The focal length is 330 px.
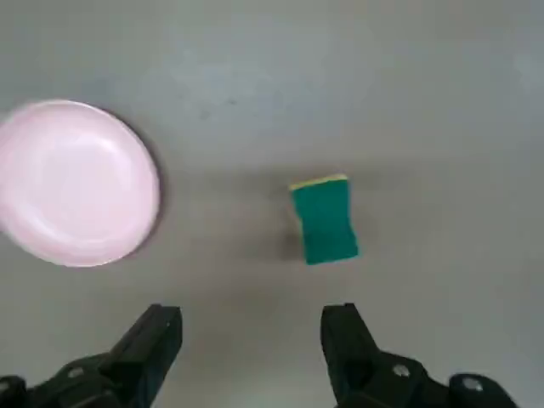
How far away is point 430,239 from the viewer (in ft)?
1.39

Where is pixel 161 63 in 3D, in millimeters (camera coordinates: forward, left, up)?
(377, 131, 166)

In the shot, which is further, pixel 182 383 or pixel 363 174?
pixel 182 383

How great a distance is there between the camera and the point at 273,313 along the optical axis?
445 mm

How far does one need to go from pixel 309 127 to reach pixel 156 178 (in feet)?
0.63

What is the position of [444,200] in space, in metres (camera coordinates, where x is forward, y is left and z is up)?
(0.414, -0.214, 0.009)

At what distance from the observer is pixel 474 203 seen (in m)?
0.41

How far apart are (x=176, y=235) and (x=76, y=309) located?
0.581 feet

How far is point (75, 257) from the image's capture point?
1.351 ft

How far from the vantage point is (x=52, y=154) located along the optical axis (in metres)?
0.40

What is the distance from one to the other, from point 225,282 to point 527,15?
1.561 ft

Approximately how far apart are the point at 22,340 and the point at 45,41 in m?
0.39

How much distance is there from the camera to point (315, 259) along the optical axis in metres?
0.41

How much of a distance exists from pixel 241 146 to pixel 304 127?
3.12 inches

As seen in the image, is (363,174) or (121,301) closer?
(363,174)

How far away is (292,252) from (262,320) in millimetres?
107

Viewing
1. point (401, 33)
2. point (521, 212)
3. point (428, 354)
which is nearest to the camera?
point (401, 33)

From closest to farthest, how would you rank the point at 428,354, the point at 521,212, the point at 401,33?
the point at 401,33 → the point at 521,212 → the point at 428,354

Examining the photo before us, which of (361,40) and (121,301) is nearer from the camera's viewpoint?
(361,40)

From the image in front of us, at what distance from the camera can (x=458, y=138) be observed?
39.8 cm

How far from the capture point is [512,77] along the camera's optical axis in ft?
1.26

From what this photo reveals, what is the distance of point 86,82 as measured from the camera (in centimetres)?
38.1

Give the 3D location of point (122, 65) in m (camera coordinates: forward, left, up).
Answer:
(0.377, 0.176, 0.164)
